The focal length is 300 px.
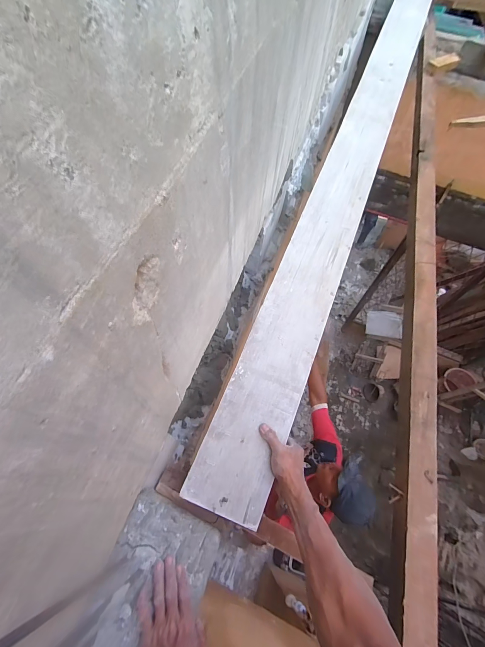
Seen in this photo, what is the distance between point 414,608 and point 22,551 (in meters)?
0.638

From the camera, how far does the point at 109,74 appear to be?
0.186 metres

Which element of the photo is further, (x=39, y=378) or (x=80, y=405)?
(x=80, y=405)

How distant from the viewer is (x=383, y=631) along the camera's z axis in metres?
0.326

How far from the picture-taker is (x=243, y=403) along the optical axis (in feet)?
1.930

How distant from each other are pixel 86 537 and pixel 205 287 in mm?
354

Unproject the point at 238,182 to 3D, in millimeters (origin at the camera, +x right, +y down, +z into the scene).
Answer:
(-7, -199, 455)

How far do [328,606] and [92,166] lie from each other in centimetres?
52.3

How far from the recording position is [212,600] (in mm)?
1126

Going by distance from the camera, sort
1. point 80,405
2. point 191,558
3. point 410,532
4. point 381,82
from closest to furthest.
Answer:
point 80,405, point 191,558, point 410,532, point 381,82

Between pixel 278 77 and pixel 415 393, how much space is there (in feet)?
2.223

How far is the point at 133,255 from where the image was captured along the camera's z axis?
24.3 centimetres

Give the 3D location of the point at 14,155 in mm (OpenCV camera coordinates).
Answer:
(-106, -77, 145)

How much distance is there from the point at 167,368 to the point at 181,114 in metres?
0.286

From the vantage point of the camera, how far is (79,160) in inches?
6.99

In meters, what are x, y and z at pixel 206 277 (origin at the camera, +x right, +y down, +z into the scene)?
(-0.054, -0.065, 0.457)

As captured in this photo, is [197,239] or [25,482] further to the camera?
[197,239]

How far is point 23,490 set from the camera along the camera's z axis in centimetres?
19.8

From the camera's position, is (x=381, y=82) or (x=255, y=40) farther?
(x=381, y=82)

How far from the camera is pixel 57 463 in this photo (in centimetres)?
22.8

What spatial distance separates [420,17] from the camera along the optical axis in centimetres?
140.5

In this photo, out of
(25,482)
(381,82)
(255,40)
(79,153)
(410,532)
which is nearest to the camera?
(79,153)

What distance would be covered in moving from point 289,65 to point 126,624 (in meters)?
0.919
